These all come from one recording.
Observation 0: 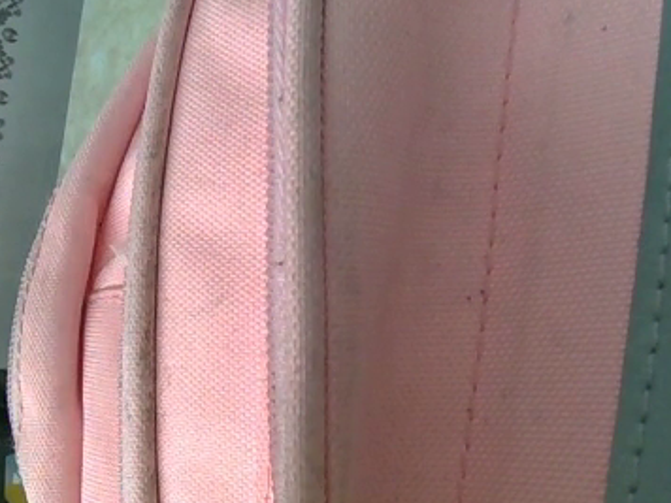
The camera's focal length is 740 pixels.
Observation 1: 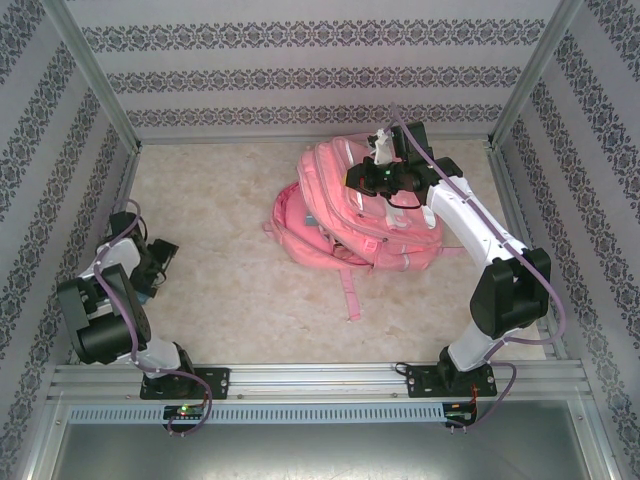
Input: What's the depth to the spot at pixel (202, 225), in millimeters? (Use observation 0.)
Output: 120
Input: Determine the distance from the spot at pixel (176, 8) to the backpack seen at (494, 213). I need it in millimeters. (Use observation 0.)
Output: 67
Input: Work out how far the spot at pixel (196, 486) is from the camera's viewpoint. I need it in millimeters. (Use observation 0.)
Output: 113
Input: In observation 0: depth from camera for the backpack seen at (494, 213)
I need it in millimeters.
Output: 103
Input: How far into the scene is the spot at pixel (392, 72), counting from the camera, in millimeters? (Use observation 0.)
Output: 100
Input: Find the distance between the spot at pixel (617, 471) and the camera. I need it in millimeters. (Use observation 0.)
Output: 88
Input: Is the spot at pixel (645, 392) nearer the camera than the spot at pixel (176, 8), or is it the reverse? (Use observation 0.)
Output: spot at pixel (645, 392)
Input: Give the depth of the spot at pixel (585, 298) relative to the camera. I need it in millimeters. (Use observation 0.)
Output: 96
